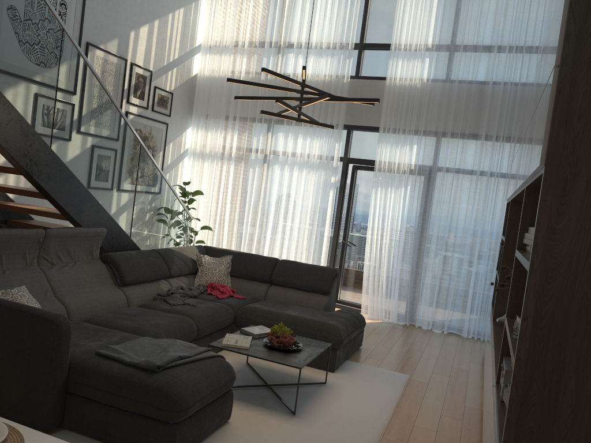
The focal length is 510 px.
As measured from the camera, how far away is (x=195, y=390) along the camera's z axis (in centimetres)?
273

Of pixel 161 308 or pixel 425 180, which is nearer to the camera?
pixel 161 308

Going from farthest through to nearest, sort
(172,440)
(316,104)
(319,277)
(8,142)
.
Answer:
(316,104)
(319,277)
(8,142)
(172,440)

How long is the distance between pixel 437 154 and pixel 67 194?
4.23m

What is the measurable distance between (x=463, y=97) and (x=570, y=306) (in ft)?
15.5

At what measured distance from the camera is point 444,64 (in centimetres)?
635

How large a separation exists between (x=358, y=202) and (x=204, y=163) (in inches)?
90.3

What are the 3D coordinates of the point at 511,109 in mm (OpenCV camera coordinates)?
(2559, -1329, 6060)

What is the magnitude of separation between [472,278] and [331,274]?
6.61ft

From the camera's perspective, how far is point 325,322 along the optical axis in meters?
4.39

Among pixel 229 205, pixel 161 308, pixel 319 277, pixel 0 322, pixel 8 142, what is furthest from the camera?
pixel 229 205

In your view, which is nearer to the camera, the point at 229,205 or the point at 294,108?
the point at 294,108

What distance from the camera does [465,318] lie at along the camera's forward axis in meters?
6.19

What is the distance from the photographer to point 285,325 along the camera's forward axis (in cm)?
444

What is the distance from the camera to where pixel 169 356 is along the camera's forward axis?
2.86 meters

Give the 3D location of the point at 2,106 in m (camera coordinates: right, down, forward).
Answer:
(-1.95, -0.77, 3.41)

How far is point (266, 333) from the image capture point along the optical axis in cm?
398

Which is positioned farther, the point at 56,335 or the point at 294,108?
the point at 294,108

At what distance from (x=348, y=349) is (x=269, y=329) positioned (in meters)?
1.00

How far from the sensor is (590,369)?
1913mm

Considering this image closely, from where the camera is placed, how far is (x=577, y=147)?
193 centimetres

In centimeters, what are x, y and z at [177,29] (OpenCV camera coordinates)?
(-162, -264, 702)

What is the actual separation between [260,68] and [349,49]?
1330mm
